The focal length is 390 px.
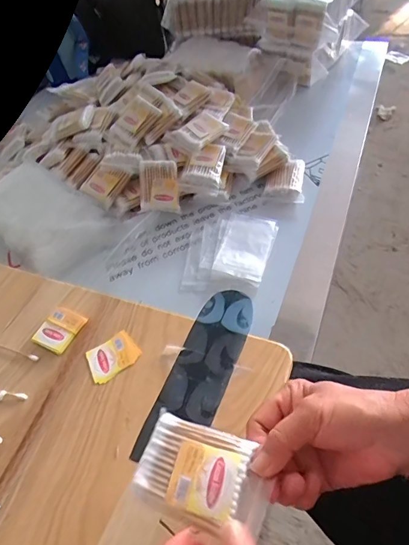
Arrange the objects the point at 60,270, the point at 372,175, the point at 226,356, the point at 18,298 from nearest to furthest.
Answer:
1. the point at 226,356
2. the point at 18,298
3. the point at 60,270
4. the point at 372,175

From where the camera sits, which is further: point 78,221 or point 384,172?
point 384,172

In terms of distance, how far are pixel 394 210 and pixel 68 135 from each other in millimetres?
937

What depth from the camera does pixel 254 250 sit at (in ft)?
1.773

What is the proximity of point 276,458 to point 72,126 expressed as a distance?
0.583m

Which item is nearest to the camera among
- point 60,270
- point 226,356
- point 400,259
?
point 226,356

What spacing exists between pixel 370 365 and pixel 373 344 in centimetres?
4.8

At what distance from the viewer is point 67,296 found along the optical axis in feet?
1.574

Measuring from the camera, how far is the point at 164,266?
0.557 m

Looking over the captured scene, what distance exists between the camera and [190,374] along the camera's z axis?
15.77 inches

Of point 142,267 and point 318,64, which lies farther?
point 318,64

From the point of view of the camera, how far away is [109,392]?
403mm

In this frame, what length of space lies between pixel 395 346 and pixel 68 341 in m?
0.759

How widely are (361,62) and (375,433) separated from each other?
2.852ft

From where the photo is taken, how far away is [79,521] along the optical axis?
0.342 metres

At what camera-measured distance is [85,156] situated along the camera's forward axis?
0.643 meters

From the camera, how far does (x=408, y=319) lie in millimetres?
933

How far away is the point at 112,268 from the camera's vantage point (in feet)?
1.860

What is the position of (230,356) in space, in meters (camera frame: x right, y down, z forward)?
(0.027, 0.086, 0.405)

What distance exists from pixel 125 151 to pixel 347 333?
2.151ft

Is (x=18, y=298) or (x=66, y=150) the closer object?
(x=18, y=298)

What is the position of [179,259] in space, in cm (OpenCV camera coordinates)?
(-3.4, -1.9, 55.6)

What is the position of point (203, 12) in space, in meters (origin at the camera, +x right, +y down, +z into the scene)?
(-0.003, -0.525, 0.759)
